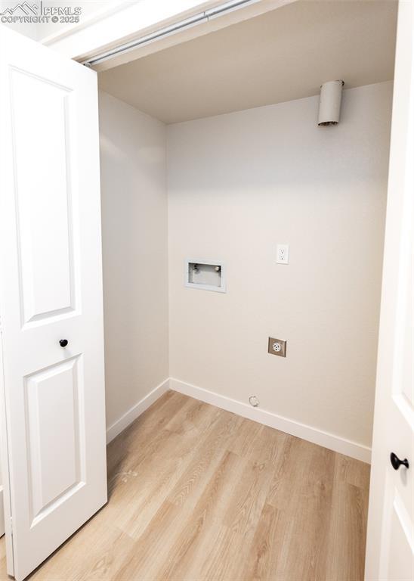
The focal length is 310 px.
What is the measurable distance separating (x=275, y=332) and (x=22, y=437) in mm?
1570

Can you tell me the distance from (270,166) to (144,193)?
904 mm

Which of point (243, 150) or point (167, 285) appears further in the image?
point (167, 285)

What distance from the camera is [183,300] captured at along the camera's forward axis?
8.41ft

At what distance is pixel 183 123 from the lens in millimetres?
2334

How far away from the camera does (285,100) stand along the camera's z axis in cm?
191

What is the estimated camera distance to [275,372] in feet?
7.25

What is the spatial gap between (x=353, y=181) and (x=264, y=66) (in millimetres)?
781

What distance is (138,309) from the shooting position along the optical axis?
229 cm

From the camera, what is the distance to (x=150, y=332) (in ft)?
8.03

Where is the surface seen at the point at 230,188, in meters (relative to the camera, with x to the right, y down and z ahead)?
(0.16, -0.73, 2.21)

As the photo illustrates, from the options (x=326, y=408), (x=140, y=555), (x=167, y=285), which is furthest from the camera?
(x=167, y=285)

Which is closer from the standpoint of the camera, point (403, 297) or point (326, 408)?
point (403, 297)

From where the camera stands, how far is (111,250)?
2.00m

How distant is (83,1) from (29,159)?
2.06 ft

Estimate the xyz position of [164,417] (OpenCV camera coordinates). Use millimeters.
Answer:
(-325, 969, 2350)

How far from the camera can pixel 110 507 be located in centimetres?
159

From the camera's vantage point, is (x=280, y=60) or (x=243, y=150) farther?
(x=243, y=150)

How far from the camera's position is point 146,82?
1692 millimetres

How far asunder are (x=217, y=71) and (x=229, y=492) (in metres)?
2.23

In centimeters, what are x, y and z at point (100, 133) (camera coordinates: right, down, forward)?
(-63, -93, 182)

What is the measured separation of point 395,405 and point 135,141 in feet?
6.88

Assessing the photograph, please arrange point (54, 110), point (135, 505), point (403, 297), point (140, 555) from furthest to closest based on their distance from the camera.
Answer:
point (135, 505) → point (140, 555) → point (54, 110) → point (403, 297)
